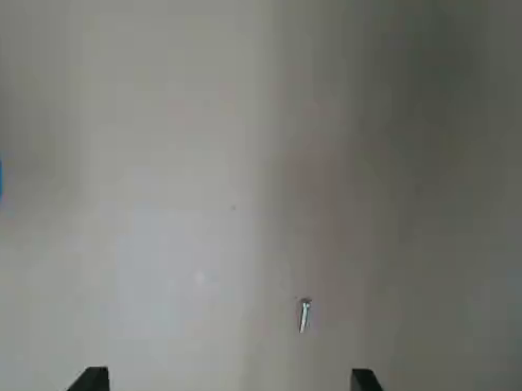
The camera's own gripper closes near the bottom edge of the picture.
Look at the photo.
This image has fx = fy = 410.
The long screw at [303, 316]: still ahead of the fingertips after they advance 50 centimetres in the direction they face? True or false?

False

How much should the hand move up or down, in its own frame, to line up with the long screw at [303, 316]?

5.8 centimetres down

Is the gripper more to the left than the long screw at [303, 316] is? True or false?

True

